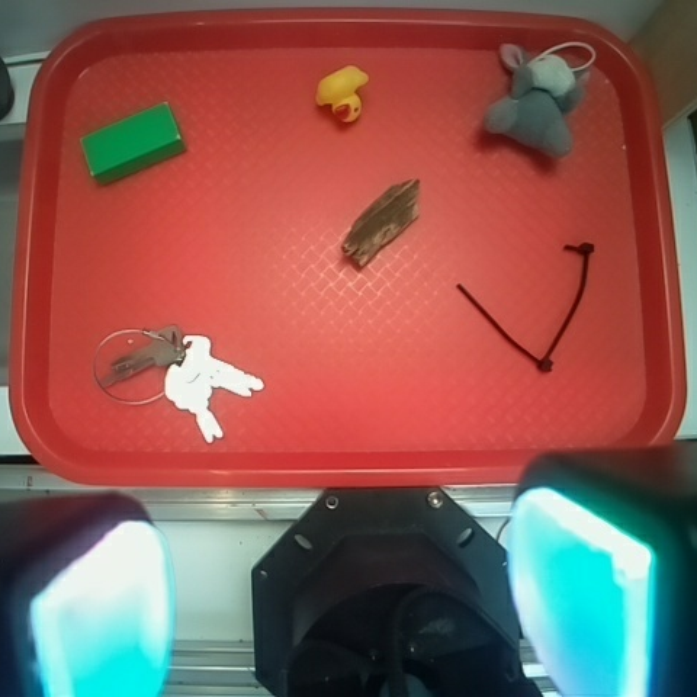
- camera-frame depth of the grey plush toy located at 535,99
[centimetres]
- It's 27.1 cm away.
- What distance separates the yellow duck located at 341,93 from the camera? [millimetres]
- Roughly 290 mm from the viewpoint.
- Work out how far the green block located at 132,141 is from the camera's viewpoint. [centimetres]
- Around 29.0 cm.
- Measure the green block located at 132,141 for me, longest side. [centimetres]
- Estimated 6.1 cm.
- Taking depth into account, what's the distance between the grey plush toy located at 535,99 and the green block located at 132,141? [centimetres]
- Estimated: 24.4 cm.
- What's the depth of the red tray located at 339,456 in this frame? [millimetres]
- 286 mm or so.
